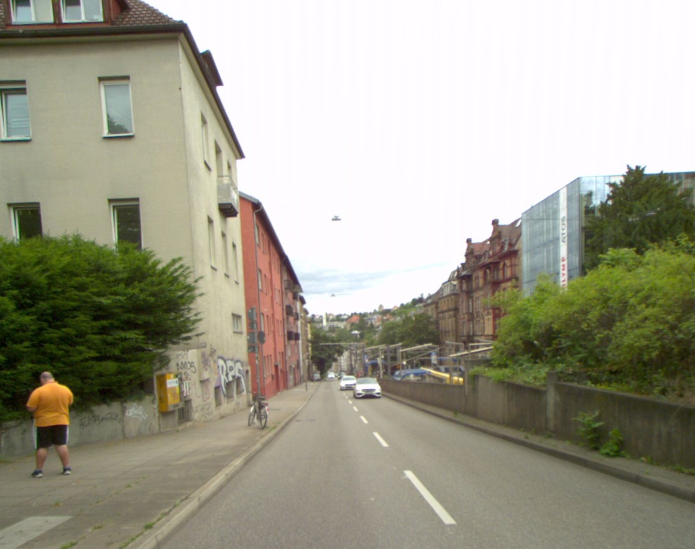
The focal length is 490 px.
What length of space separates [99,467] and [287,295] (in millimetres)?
44718

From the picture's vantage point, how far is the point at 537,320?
12.9 meters

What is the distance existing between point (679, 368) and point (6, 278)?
11.5m

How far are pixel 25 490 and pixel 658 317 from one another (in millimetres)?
9899

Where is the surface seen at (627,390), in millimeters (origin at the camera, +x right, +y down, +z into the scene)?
(5335, 2223, 9276)

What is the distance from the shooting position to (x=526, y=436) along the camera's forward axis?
435 inches

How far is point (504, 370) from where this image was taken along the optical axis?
15502 millimetres

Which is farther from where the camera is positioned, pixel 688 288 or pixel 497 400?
pixel 497 400

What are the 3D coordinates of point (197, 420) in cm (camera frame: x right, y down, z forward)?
(-479, 455, 1469)

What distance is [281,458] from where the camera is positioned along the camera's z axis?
9.90m

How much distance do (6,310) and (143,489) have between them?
13.7ft

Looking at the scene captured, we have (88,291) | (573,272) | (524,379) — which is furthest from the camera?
(573,272)

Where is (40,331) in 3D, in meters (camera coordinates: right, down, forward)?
(-5.86, 1.09, 9.09)

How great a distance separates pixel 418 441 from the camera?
1216 cm

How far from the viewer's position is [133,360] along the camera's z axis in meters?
11.3

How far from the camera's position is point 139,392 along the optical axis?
11.9m

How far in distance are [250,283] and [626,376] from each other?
80.1 feet

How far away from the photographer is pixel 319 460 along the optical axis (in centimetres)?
935

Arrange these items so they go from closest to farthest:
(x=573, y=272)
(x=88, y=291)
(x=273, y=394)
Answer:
(x=88, y=291)
(x=273, y=394)
(x=573, y=272)

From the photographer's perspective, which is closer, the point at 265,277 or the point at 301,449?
the point at 301,449

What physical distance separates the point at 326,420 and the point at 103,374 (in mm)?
10285

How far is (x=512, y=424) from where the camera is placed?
12048 millimetres

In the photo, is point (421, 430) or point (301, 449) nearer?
point (301, 449)
